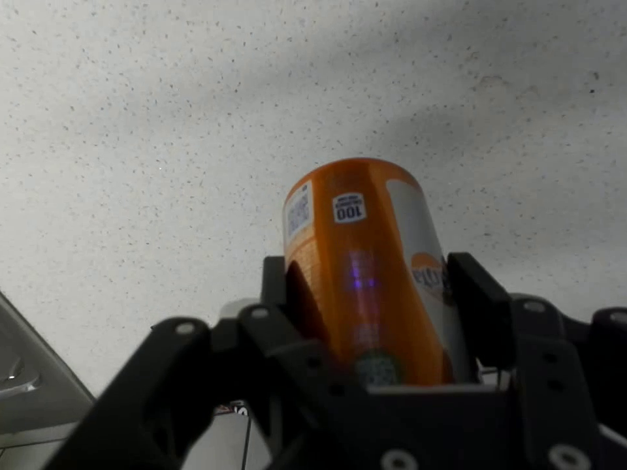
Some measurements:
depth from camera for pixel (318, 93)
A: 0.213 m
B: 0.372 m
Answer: B
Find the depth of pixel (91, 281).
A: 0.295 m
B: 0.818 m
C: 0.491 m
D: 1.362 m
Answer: C
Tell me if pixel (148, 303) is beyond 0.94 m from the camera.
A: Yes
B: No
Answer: B
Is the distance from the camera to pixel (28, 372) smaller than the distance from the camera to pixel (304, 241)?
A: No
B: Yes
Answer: A
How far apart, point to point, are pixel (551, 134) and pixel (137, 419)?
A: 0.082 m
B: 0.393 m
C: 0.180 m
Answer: B
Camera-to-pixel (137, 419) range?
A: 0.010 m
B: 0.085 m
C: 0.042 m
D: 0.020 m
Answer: B
